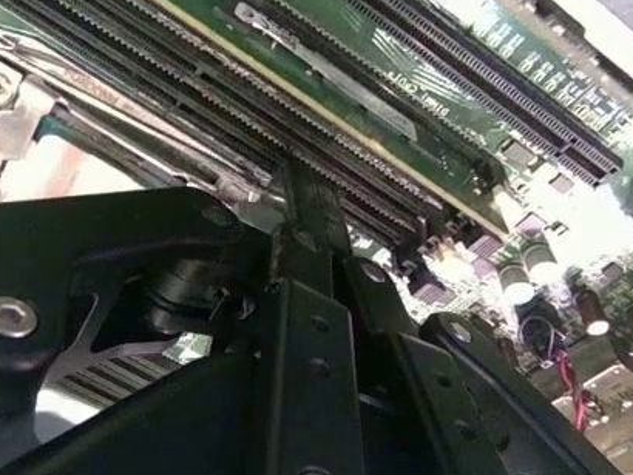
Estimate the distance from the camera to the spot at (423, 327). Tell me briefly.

12.5 cm or so.

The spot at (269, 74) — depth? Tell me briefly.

That's 14.2 cm.

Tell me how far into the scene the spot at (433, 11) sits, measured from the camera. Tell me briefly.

The camera is 13.2 cm from the spot at (433, 11).

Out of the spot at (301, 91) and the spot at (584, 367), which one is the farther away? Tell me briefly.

The spot at (584, 367) is further.

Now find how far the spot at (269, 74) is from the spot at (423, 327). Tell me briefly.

Looks like 6.7 cm.

